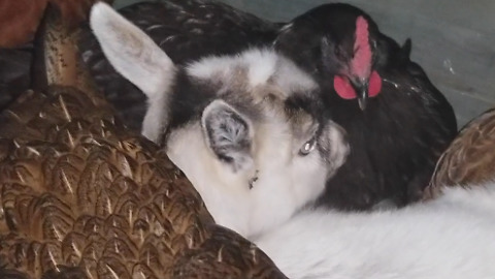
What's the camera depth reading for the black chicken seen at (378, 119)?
Its depth is about 1092 millimeters.

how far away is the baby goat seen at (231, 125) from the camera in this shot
It's roughly 978 millimeters from the lens.

